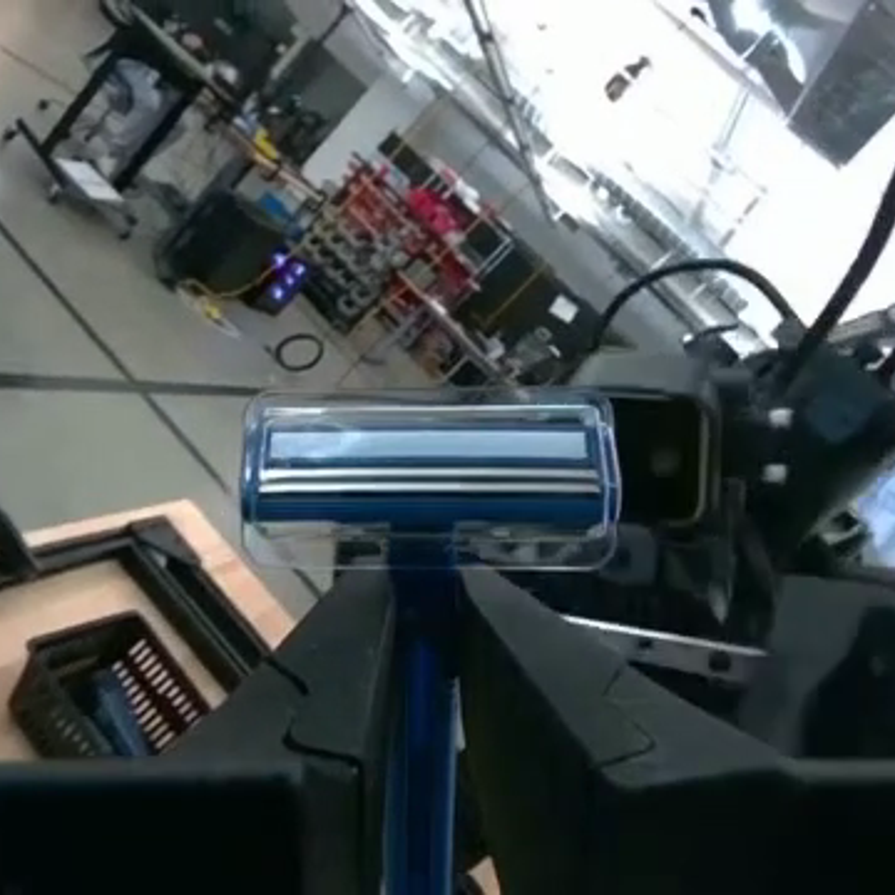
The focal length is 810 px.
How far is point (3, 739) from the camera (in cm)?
47.6
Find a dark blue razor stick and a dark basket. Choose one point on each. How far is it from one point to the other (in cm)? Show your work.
Dark blue razor stick: at (421, 476), depth ≈ 9.6 cm
Dark basket: at (110, 645), depth ≈ 55.4 cm
Offset in the image plane ≈ 21.5 cm
Depth offset = 55.4 − 9.6 = 45.8 cm
Straight-line distance = √(offset in the image plane² + depth offset²) = √(21.5² + 45.8²) = 50.6 cm
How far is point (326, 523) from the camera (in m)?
0.097
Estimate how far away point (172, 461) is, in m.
2.890
